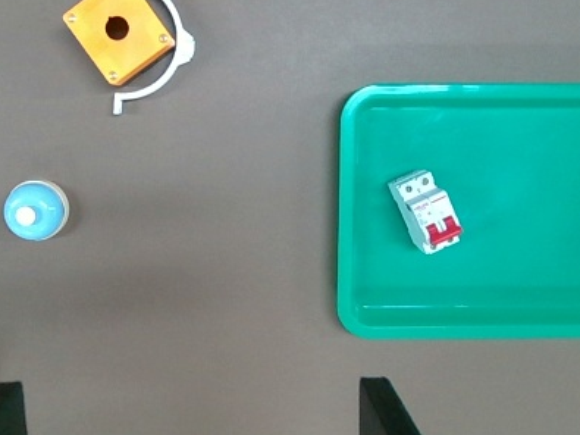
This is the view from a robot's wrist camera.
(1) If this photo were rotated 180 degrees, would the white circuit breaker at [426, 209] end up left of centre?
Solution: Yes
(2) Which of the white circuit breaker or the green tray at [551, 172] would be the wrong answer to 'which is smaller in real life?'
Solution: The green tray
(3) Sorting the image centre and the white circuit breaker by x ascending, which comes first, the object or the centre?
Solution: The centre
(4) Which half of the frame is the better place to drop a tool that must not touch the green tray at [551, 172], left or right?
Solution: Left
(5) Would a photo of the white circuit breaker taken from the same distance as one of the green tray at [551, 172] show it larger?
Solution: No
